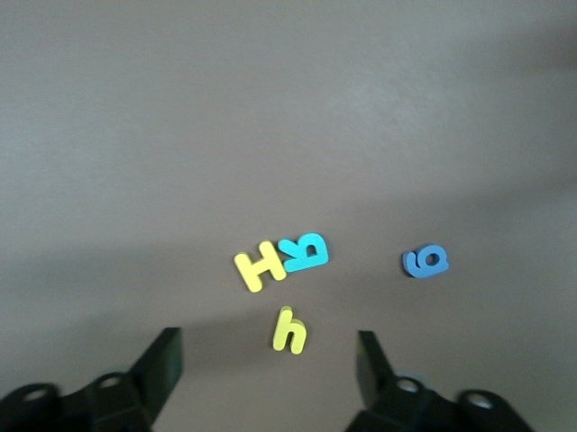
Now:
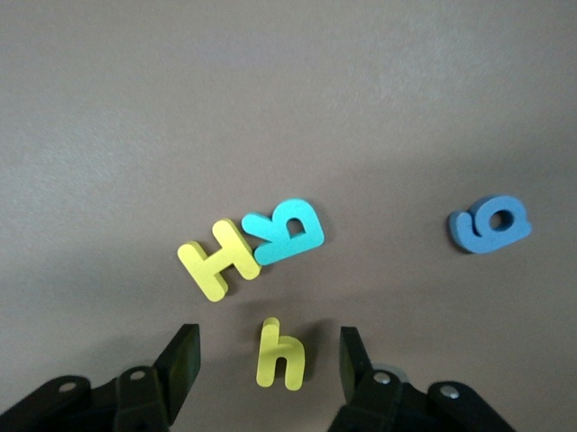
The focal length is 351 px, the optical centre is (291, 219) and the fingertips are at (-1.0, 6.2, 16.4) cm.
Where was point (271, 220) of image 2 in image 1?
[297, 244]
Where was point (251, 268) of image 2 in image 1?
[281, 273]
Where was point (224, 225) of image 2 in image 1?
[266, 244]
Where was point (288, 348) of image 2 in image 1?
[296, 326]
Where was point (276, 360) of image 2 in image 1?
[287, 333]
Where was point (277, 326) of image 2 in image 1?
[291, 311]
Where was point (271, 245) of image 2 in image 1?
[295, 260]
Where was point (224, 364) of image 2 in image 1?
[251, 333]
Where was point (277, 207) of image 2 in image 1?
[301, 237]
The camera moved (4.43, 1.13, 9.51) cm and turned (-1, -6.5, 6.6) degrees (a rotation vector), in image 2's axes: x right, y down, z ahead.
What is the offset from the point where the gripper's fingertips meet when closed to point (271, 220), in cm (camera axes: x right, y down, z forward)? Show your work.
Same point in image 1: (297, 244)
Lens distortion: small
Corrected for the turn = (297, 244) rotated by (1, 6.5, -6.6) degrees = (339, 235)
Parallax in x = 339 - 271 = 68 px
Pixels from centre = 339 - 291 = 48 px
Depth = (focal length · move right - pixels from centre · move ahead) / parallax = (351 · 4.43 - 48 · 9.51) / 68 = (1554.93 - 456.48) / 68 = 1098.45 / 68 = 16.2 cm
Right of the camera = (x - centre x) · depth / focal length = (271 - 291) · 16.2 / 351 = -0.9 cm
Down from the camera = (y - centre y) · depth / focal length = (220 - 219) · 16.2 / 351 = 0.0 cm
Offset = (right, down, depth) - fingertips = (-0.9, 0.0, 16.2) - (-1.0, 6.2, 16.4) = (0.1, -6.2, -0.2) cm
If I closed now, would that point be between the fingertips? no
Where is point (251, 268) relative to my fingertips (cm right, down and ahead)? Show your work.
Same point in image 1: (281, 273)
Lens distortion: small
Corrected for the turn = (281, 273) rotated by (1, 6.5, -6.6) degrees = (327, 265)
Parallax in x = 327 - 251 = 76 px
Pixels from centre = 327 - 291 = 36 px
Depth = (focal length · move right - pixels from centre · move ahead) / parallax = (351 · 4.43 - 36 · 9.51) / 76 = (1554.93 - 342.36) / 76 = 1212.57 / 76 = 16.0 cm
Right of the camera = (x - centre x) · depth / focal length = (251 - 291) · 16.0 / 351 = -1.8 cm
Down from the camera = (y - centre y) · depth / focal length = (268 - 219) · 16.0 / 351 = 2.2 cm
Offset = (right, down, depth) - fingertips = (-1.8, 2.2, 16.0) - (-1.0, 6.2, 16.4) = (-0.8, -4.0, -0.4) cm
If I closed now, would that point be between the fingertips? no
